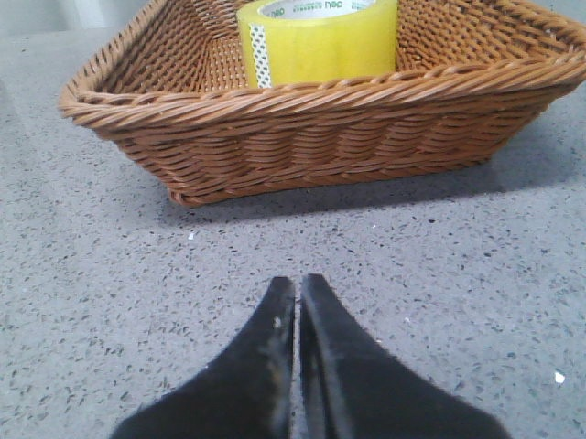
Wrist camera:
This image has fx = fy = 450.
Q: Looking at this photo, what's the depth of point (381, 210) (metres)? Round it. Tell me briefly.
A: Depth: 0.22m.
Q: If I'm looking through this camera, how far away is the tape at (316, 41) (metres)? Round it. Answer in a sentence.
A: The tape at (316, 41) sits about 0.27m away.
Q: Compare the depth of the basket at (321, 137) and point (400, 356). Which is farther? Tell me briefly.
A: Probably the basket at (321, 137).
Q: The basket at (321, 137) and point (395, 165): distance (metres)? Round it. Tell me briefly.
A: Just about 0.05m.
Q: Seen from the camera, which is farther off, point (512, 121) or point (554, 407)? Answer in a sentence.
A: That would be point (512, 121).
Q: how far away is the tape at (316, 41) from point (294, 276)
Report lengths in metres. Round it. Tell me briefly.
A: roughly 0.15m
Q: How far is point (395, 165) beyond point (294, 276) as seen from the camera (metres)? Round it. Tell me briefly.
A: Roughly 0.04m.
